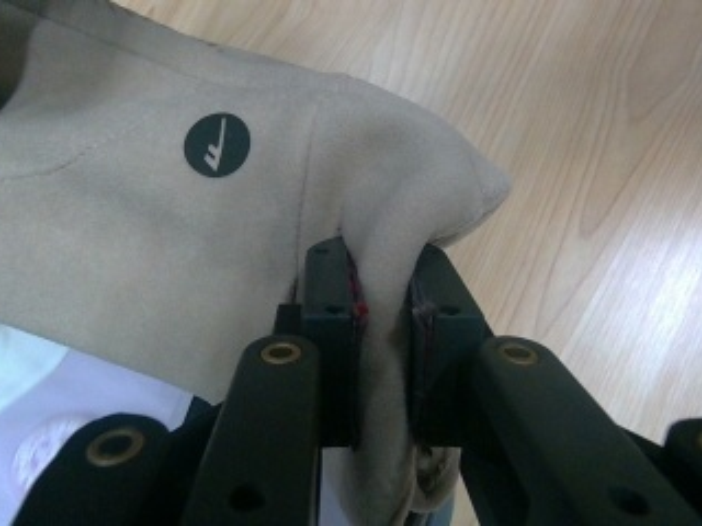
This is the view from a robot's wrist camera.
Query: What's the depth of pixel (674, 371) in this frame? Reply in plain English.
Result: That's 0.195 m.
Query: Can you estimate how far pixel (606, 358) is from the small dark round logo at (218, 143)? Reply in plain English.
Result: It comes to 0.175 m.
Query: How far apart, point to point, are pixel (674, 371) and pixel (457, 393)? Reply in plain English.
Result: approx 0.161 m
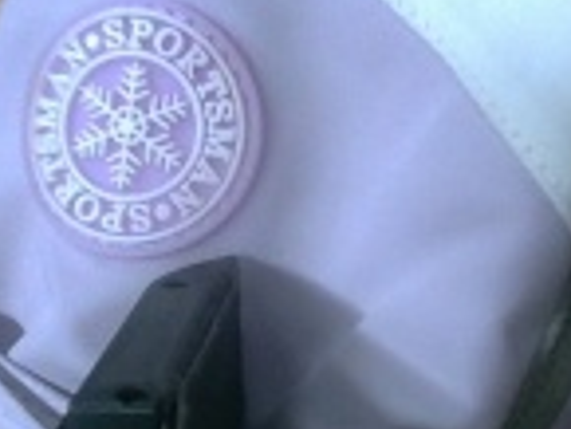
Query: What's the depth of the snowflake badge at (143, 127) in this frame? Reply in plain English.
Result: That's 0.106 m.
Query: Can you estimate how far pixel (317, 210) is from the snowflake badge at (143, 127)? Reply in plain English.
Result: It comes to 0.024 m.
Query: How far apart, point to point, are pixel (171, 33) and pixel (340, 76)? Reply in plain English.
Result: approx 0.022 m
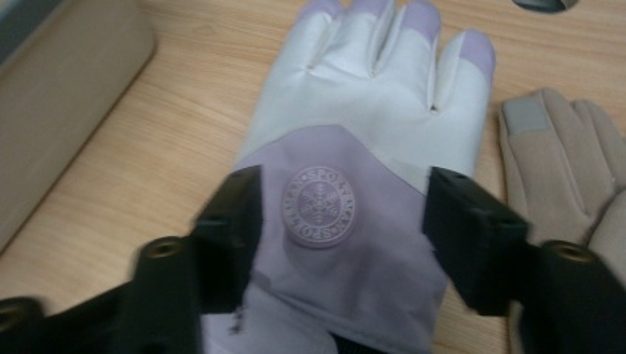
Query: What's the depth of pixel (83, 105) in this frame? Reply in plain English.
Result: That's 0.213 m.
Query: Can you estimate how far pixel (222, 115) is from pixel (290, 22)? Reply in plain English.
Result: It comes to 0.096 m.
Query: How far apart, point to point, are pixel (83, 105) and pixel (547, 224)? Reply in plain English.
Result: approx 0.288 m
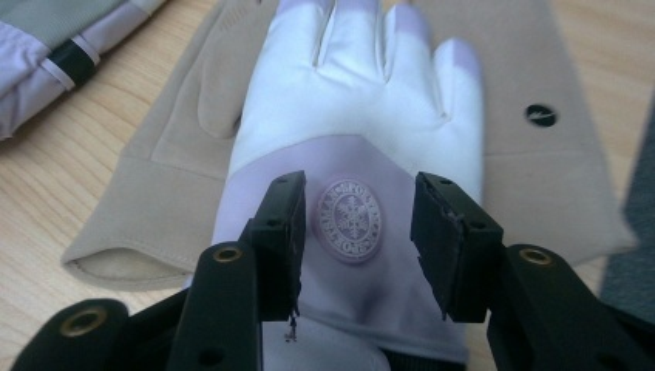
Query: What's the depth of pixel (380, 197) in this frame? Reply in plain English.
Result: That's 0.116 m.
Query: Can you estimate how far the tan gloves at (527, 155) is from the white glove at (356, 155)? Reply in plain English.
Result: It comes to 0.104 m.
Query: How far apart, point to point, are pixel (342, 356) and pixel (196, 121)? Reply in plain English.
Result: approx 0.143 m
